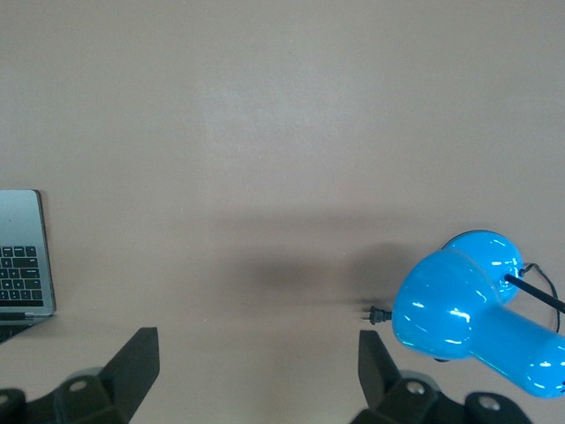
[request] Find out if point column 184, row 208 is farther than 110 cm from the camera
Return a boolean.
[reply] False
[request] I'd like the distance from the camera to point column 452, row 97. I need it in cm. No need to be exact. Number only.
[reply] 50
[request] How far from the camera would you say point column 443, row 145 is, in cm? No need to be exact. Number only.
[reply] 51
[request] What's the camera depth reading for point column 71, row 373, in cm? No need to be exact. Number only.
[reply] 59
[request] Can you tell how far point column 219, row 215 is from the camera, in cm? No need to be exact. Number only.
[reply] 54
[request] is point column 353, row 225 further away than 40 cm from cam
Return a boolean.
[reply] True
[request] What's the distance from my viewpoint to point column 356, row 267, in cm? No need to be exact. Number only.
[reply] 55
